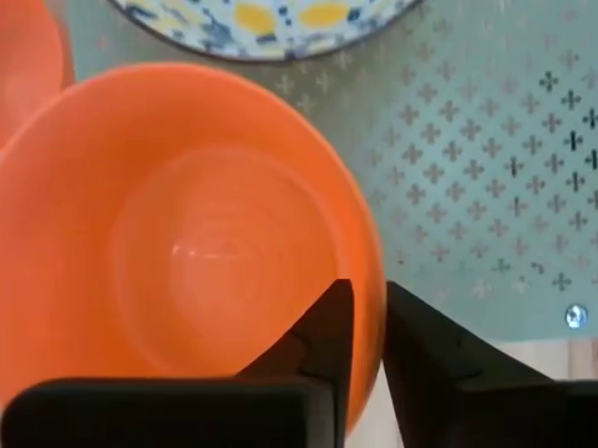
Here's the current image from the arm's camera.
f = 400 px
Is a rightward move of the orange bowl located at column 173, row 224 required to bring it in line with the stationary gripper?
yes
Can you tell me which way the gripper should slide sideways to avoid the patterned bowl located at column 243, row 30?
right
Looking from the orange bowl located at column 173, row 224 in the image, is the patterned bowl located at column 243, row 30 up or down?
up
